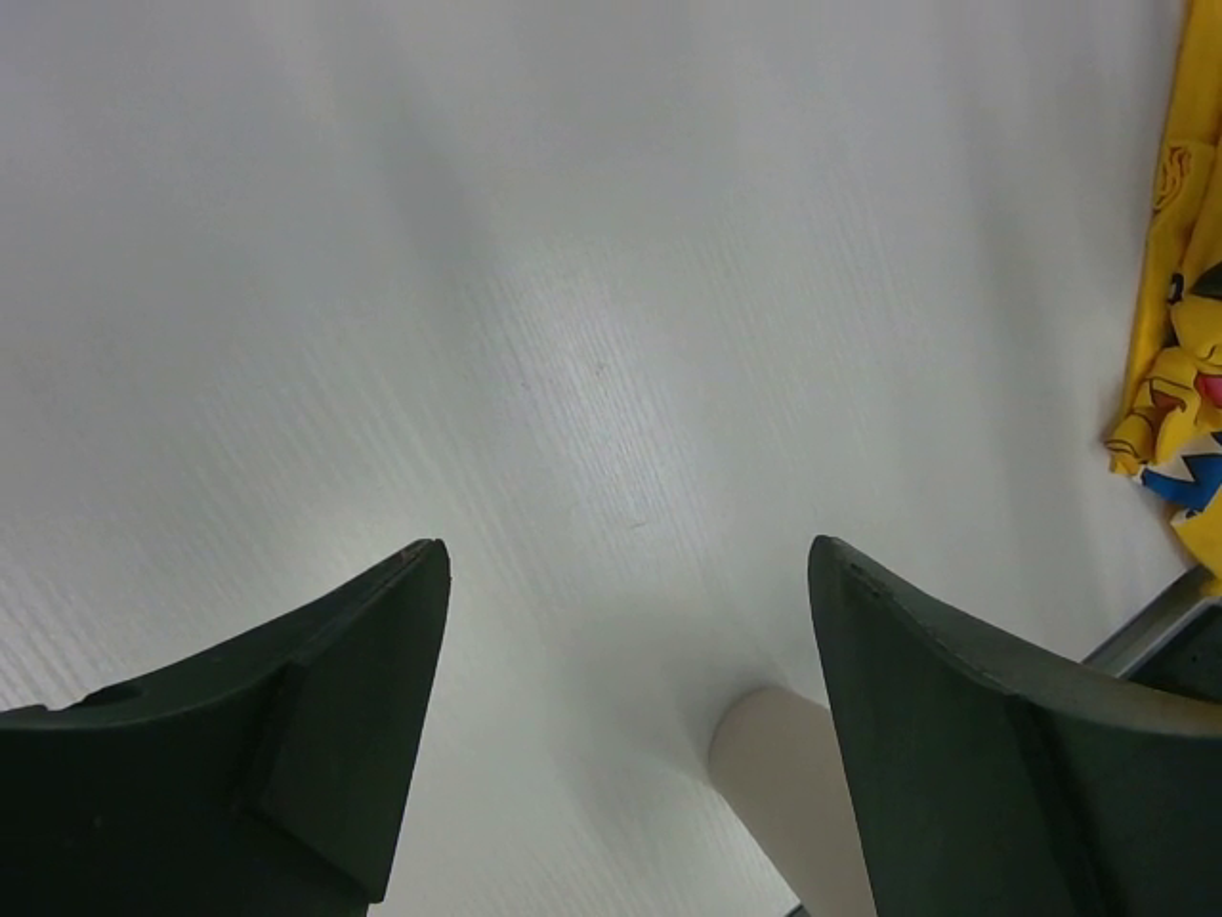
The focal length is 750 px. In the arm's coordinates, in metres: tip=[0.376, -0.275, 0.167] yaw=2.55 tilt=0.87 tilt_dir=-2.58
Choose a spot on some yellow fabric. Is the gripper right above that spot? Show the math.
Yellow fabric: at (1165, 411)
Where the gripper would land: (461, 477)
Error right in the image ≈ 0.406 m
Error up in the image ≈ 0.018 m
Image right, in the arm's axes = (cos(yaw), sin(yaw)) = (cos(2.55), sin(2.55)) = (-0.830, 0.558)
Image up, in the arm's axes = (-sin(yaw), cos(yaw)) = (-0.558, -0.830)
Move = error right × image right + error up × image up = 0.406 × (-0.830, 0.558) + 0.018 × (-0.558, -0.830) = (-0.347, 0.212) m
Target = tip + move = (0.376, -0.275) + (-0.347, 0.212) = (0.029, -0.063) m
Length of the move = √((-0.347)² + 0.212²) = 0.407 m
Lined up (within 0.02 m)? 0.407 ≥ 0.02, so no
